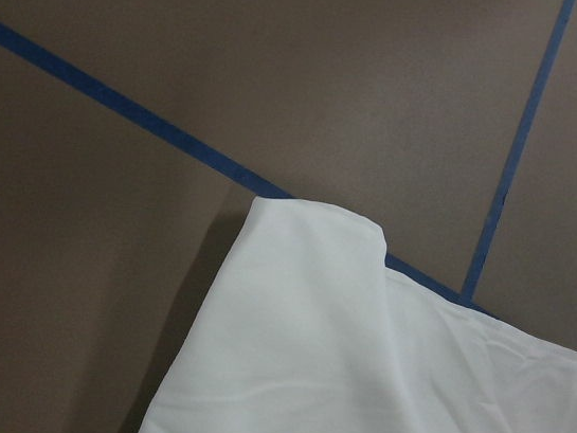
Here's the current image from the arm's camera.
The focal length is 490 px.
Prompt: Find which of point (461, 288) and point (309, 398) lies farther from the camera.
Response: point (461, 288)

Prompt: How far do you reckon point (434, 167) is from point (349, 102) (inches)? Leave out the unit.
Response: 2.8

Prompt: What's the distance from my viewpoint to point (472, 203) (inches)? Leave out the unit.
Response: 13.1

